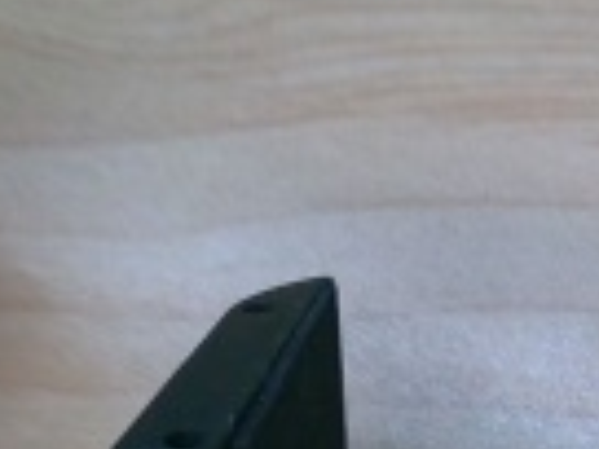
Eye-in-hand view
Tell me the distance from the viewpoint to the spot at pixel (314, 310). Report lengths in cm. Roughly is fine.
Roughly 9 centimetres.
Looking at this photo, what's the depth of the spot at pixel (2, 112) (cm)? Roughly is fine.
The depth is 15 centimetres.
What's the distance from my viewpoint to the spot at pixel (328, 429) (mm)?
Looks like 91 millimetres.
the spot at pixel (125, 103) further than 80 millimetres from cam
yes
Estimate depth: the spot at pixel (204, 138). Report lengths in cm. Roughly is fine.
Approximately 14 centimetres.
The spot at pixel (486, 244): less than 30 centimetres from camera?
yes
